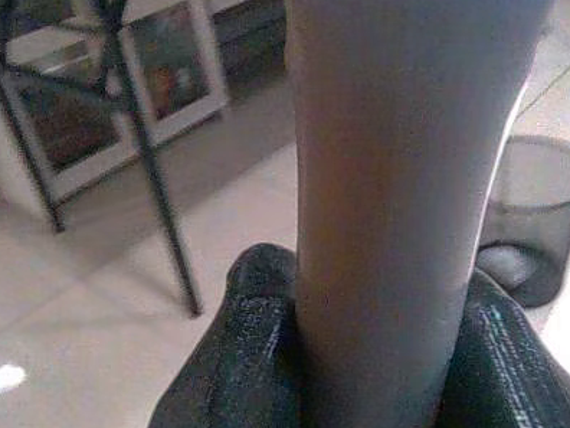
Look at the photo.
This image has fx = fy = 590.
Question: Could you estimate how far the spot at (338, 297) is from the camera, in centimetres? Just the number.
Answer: 6.2

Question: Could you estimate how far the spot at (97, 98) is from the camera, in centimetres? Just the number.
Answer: 98.4

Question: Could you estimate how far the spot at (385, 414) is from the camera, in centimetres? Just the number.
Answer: 6.8

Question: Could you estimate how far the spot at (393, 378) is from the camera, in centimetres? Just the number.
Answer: 6.5

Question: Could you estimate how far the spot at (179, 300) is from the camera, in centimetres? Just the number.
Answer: 119.8

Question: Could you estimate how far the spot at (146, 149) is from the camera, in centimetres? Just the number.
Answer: 95.9

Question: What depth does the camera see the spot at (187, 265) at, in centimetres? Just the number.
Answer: 109.6

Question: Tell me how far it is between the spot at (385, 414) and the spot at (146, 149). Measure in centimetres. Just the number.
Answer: 92.9

